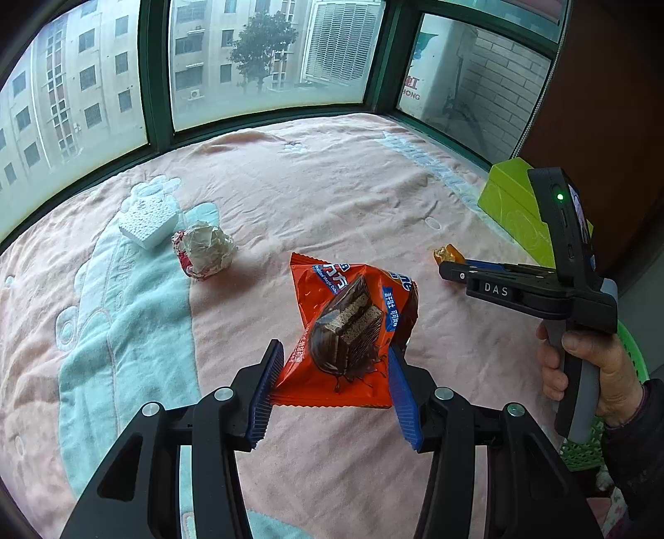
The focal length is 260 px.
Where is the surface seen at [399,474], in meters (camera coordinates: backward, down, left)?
(-0.143, 0.140, -0.050)

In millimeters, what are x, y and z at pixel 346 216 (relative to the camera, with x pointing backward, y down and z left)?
(-301, -79, -19)

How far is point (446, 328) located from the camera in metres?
0.226

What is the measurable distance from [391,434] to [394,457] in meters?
0.019

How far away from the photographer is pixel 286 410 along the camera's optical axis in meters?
0.166

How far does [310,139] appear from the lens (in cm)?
43.6

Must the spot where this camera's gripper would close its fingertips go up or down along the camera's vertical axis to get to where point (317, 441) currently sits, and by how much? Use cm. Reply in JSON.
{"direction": "down", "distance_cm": 7.7}

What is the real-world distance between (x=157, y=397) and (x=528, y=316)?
397 mm

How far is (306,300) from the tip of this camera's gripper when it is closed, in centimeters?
2.8

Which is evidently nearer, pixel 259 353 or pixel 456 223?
pixel 259 353

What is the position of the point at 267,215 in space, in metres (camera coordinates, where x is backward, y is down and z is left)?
(-0.285, -0.078, 0.075)

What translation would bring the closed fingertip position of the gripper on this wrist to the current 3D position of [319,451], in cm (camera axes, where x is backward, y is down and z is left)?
(-2.0, 8.3, 0.8)

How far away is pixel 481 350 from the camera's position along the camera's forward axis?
0.214 metres

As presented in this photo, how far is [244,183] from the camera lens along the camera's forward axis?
32.0cm

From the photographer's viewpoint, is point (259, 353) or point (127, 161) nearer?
point (259, 353)

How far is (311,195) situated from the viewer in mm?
320

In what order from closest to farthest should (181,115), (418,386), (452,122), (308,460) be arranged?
(418,386), (308,460), (181,115), (452,122)

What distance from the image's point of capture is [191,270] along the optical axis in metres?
0.192

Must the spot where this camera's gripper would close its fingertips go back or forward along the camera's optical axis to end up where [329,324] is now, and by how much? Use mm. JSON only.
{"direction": "back", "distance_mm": 22}

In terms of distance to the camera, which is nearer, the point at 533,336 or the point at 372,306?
the point at 372,306

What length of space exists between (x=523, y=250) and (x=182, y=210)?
1.673 feet

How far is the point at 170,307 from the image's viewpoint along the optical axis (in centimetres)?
19.5

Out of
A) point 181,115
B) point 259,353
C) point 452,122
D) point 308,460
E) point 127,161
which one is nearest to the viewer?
point 308,460

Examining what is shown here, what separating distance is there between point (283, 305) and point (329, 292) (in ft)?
0.327

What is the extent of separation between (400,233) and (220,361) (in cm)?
23.9

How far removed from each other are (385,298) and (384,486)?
0.140 m

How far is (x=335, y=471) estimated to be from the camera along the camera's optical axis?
14.2cm
